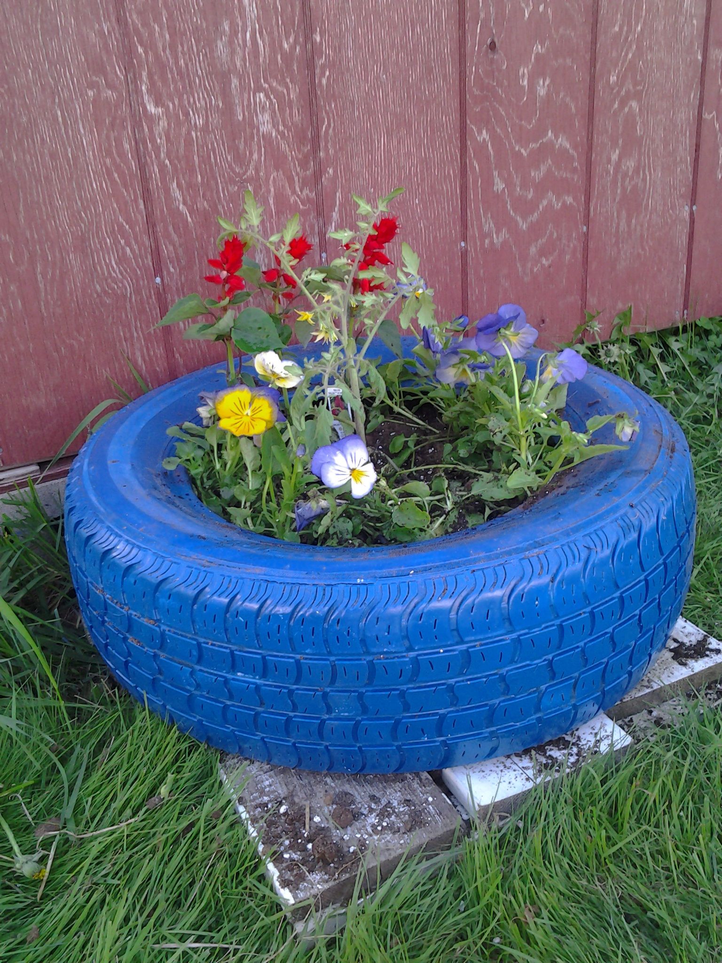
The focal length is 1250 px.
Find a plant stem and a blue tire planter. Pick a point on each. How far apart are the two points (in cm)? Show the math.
Plant stem: pixel (517, 406), depth ≈ 139.5 cm
Blue tire planter: pixel (383, 607), depth ≈ 119.4 cm
Offset across the image ≈ 25.6 cm
Depth offset = 139.5 − 119.4 = 20.1 cm
Straight-line distance = √(offset across the image² + depth offset²) = √(25.6² + 20.1²) = 32.5 cm
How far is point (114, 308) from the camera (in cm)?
174.1
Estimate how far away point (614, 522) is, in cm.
126.7
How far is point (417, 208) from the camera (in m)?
1.93
